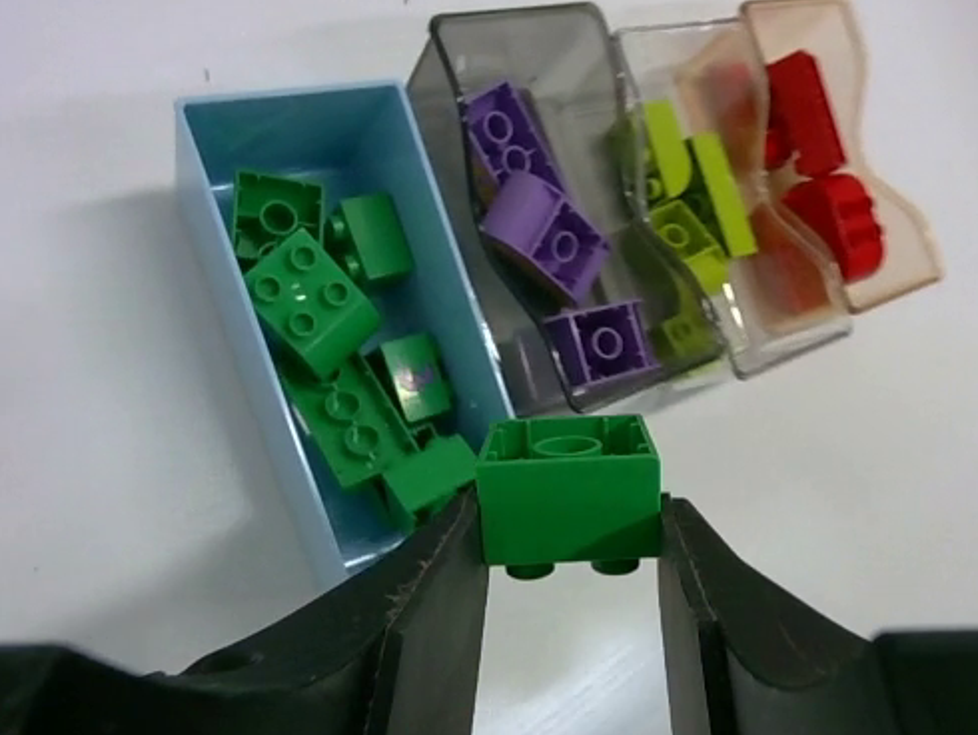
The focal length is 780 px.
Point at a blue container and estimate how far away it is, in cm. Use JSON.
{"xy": [342, 136], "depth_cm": 29.7}
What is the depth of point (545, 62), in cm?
34.7
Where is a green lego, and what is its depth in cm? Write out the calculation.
Pixel: (306, 296)
Edges: (265, 256), (353, 354)
Apparent span = √((353 − 265)² + (354 − 256)²) = 132 px
Physical span ≈ 4.5 cm
Distance = focal length × physical span ÷ apparent span = 780 × 4.5 ÷ 132 = 26.6 cm
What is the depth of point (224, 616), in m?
0.284
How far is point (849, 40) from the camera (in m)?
0.417
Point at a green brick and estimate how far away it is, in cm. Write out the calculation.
Pixel: (364, 234)
Edges: (352, 199), (381, 282)
Apparent span = √((381 − 352)² + (282 − 199)²) = 88 px
Physical span ≈ 3.3 cm
Distance = focal length × physical span ÷ apparent span = 780 × 3.3 ÷ 88 = 29.2 cm
